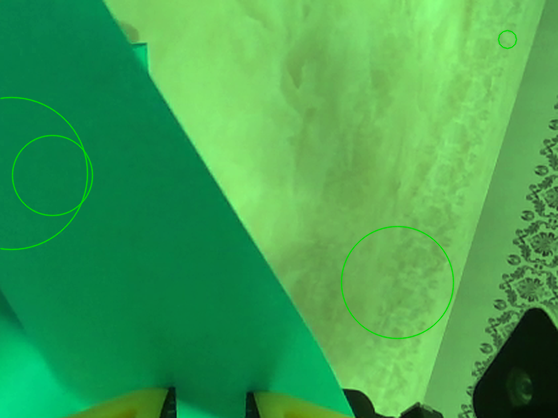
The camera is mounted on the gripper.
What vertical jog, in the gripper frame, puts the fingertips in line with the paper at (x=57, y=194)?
4cm up

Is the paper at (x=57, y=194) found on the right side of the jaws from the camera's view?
No

